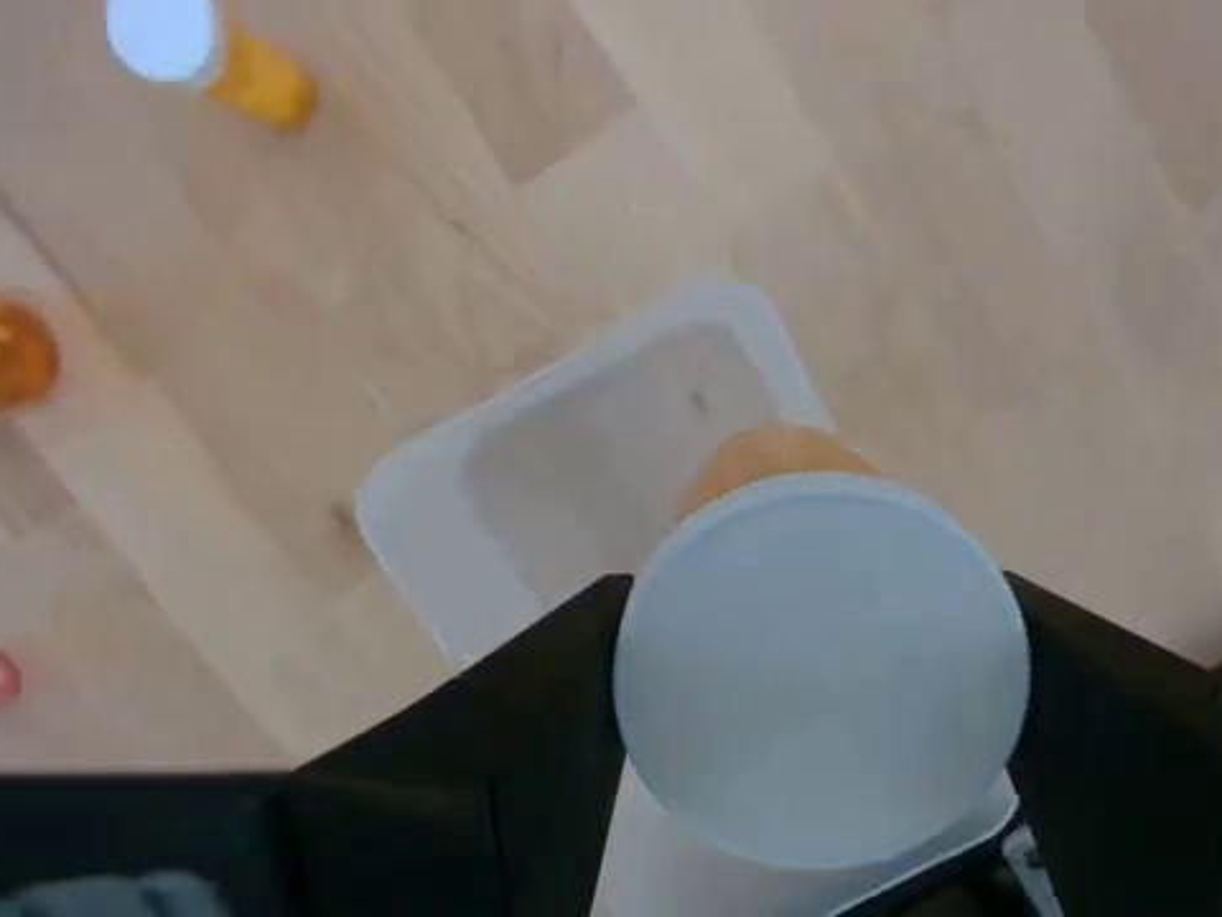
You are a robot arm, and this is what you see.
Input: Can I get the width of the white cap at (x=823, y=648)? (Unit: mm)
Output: About 44 mm.
